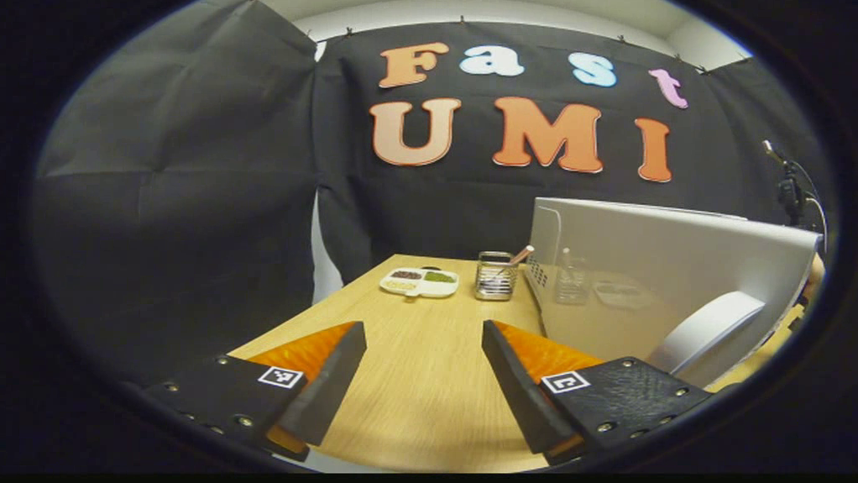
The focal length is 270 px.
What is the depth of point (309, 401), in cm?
6.5
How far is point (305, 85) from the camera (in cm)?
95.8
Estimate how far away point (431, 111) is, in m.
0.88
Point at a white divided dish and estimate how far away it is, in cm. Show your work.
Position in the image: (401, 282)
Endpoints: (380, 281), (458, 284)
Apparent size = √((458 − 380)² + (284 − 281)²) = 78 px
Physical size ≈ 18.1 cm
Depth = focal length × physical size ÷ apparent size = 270 × 18.1 ÷ 78 = 62.7 cm
